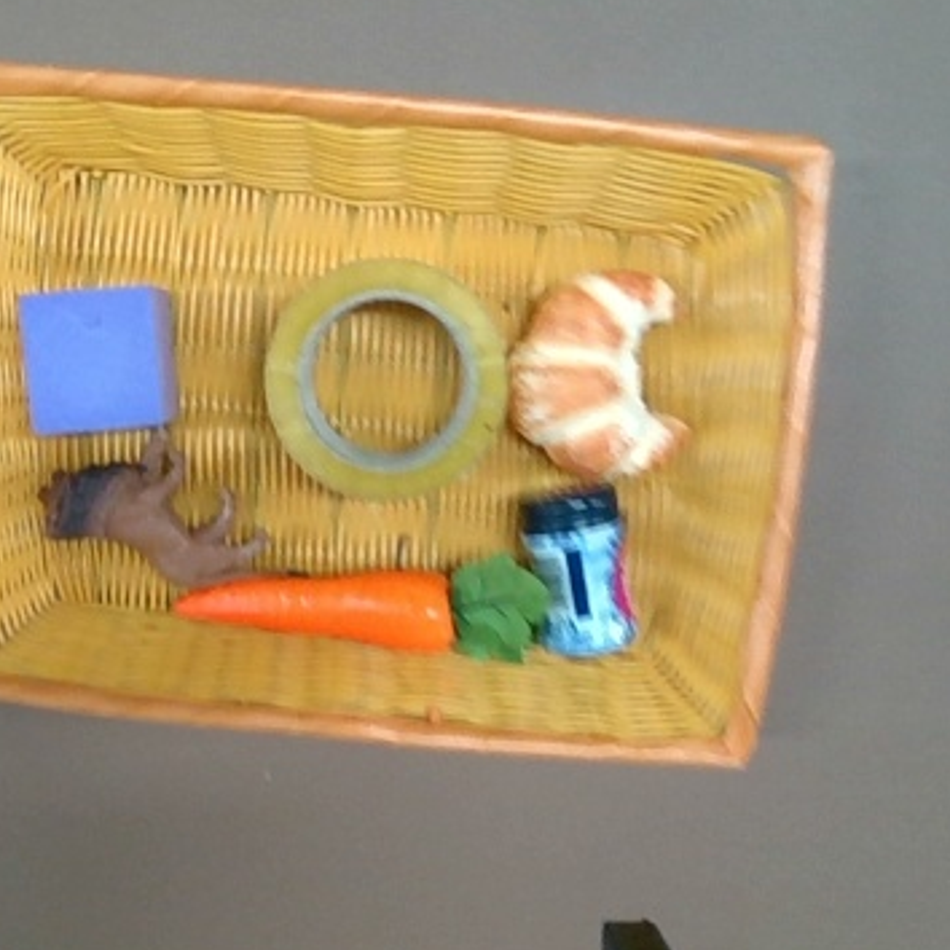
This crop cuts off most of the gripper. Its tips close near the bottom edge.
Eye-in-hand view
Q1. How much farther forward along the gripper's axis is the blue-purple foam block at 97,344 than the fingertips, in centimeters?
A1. 31.5

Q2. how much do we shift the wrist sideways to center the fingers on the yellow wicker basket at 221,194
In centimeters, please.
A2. left 5.7

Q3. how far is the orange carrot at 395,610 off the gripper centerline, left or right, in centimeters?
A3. right 2.8

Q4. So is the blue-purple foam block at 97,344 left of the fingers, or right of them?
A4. left

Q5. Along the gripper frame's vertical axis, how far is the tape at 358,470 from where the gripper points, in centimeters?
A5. up 6.4

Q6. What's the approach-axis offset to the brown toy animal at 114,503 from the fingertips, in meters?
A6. 0.354

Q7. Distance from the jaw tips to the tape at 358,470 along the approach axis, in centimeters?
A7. 34.4

